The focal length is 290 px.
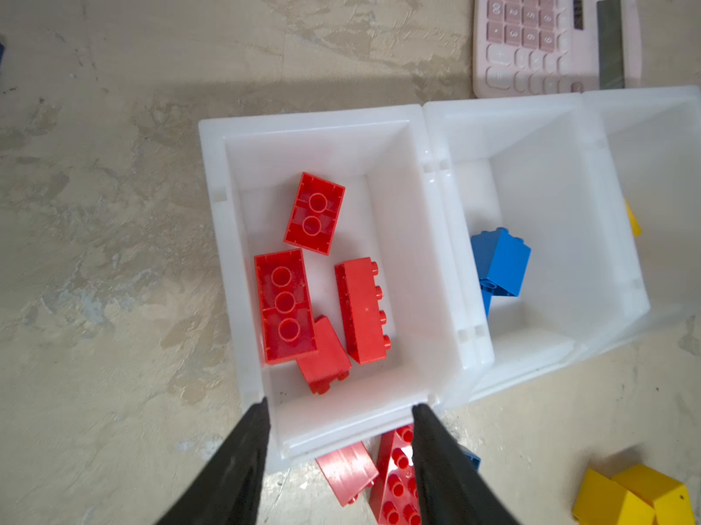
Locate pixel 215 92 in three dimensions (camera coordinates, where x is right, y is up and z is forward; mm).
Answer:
(-102, 120, 217)

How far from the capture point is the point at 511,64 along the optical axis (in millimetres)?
269

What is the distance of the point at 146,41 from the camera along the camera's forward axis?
0.207 metres

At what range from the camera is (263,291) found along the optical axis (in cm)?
18.7

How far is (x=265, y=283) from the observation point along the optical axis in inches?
7.37

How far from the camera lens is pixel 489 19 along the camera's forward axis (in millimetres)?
272

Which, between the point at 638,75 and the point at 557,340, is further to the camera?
the point at 638,75

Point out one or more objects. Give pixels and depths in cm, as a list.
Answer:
- pink calculator [528, 68]: 27.1 cm
- containers [430, 132]: 16.7 cm

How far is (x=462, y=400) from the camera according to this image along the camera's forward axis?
7.80 inches

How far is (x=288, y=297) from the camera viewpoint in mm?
186

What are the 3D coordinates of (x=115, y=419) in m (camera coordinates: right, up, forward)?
(-0.148, -0.092, 0.184)

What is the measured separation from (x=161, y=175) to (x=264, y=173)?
0.254ft

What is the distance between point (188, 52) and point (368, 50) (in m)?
0.144

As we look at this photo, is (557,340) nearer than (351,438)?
No

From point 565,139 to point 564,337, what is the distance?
136 millimetres

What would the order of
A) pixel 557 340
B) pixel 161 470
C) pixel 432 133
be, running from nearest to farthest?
pixel 432 133 < pixel 161 470 < pixel 557 340

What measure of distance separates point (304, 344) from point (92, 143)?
0.191m

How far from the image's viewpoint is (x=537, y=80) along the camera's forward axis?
0.889 feet
